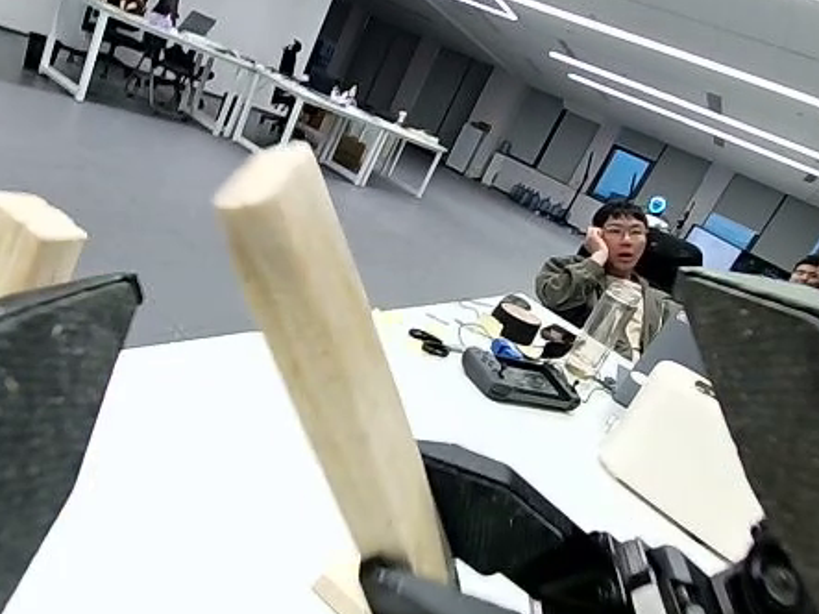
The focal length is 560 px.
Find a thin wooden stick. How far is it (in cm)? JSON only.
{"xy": [300, 282], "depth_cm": 12.4}
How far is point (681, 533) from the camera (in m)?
0.715
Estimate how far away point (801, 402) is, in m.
0.066
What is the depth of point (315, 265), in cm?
12.7
